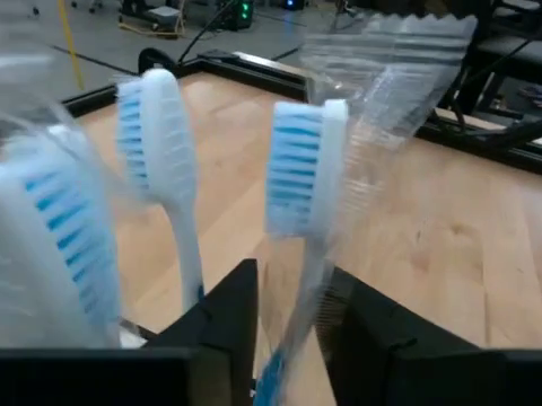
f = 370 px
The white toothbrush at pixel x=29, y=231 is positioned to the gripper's left.
